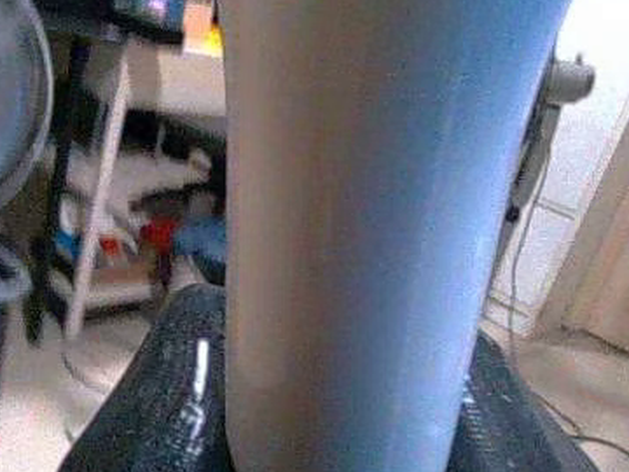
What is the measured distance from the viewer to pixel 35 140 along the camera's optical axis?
901 mm

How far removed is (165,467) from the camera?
58mm

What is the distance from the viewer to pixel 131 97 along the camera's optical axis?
4.206 feet

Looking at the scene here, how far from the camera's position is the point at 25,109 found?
898 millimetres

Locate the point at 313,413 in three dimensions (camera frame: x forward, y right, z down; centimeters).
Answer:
(5.5, 0.0, 1.4)

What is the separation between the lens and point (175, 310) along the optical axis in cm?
7.9

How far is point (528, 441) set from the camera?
0.065 metres

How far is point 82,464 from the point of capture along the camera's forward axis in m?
0.060

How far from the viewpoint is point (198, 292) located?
84 mm

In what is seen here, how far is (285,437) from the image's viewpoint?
5.7 cm
